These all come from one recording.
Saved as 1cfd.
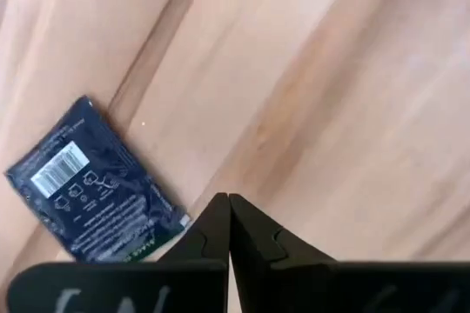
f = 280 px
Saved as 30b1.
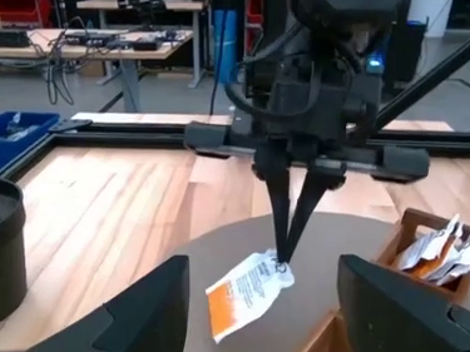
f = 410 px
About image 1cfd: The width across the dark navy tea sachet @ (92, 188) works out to 7.3 centimeters.
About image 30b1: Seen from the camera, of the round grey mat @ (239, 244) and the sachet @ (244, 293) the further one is the round grey mat.
